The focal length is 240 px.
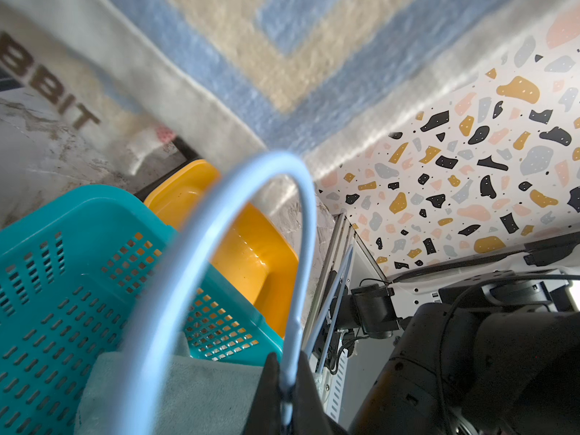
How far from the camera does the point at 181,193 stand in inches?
13.78

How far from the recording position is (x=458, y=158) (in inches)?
24.05

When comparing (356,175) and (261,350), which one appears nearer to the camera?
(261,350)

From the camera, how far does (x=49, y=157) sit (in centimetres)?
25.6

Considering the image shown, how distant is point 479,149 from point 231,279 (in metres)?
0.625

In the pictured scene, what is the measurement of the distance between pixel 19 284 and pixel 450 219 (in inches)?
32.30

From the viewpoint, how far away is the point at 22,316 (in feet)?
0.648

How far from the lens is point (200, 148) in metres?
0.069

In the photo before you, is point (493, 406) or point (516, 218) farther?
point (516, 218)

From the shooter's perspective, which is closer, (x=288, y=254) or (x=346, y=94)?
(x=346, y=94)

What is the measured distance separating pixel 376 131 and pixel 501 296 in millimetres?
202

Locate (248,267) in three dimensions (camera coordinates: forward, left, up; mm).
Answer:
(405, 70, -80)

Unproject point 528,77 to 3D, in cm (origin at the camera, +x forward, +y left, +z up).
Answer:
(51.0, -47.2, 25.9)

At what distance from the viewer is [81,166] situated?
275 mm

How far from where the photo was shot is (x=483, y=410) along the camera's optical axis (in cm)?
12.8

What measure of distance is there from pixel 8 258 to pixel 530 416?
0.292 metres

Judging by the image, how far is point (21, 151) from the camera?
240 mm

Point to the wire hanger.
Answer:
(274, 159)
